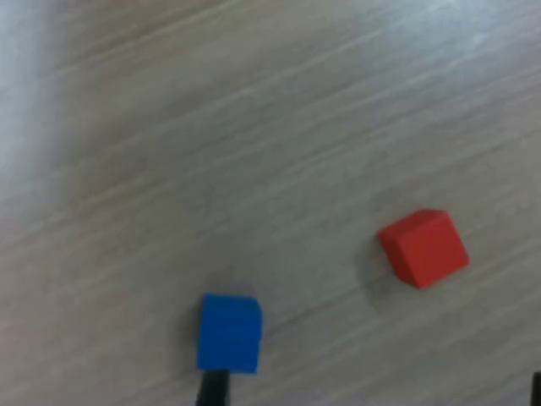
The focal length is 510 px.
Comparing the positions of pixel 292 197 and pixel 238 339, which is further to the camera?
pixel 292 197

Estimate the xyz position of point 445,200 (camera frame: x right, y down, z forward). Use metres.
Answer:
(0.084, -0.002, 0.249)

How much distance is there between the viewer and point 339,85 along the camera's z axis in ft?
0.788

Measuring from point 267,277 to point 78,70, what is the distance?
0.406 ft

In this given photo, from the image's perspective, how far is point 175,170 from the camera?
0.764ft

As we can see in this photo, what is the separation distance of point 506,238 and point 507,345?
0.053 m

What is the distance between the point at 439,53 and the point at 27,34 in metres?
0.184

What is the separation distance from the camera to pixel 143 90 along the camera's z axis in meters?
0.229

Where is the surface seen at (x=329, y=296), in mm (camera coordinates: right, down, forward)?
(28, 43, 244)

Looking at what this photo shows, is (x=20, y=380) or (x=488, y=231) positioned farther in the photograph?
(x=488, y=231)

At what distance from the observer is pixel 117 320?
233 millimetres

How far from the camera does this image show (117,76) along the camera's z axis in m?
0.228

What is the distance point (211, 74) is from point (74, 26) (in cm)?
6.1

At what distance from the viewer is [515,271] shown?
0.255 m

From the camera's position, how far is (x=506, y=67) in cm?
24.9

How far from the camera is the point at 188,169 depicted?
0.766 ft

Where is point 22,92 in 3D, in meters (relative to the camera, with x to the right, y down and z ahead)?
(-0.106, -0.048, 0.223)

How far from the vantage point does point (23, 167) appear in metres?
0.225

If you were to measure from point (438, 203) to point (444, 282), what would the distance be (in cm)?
3.9

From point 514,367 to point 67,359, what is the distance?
212 millimetres

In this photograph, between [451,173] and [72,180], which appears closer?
[72,180]
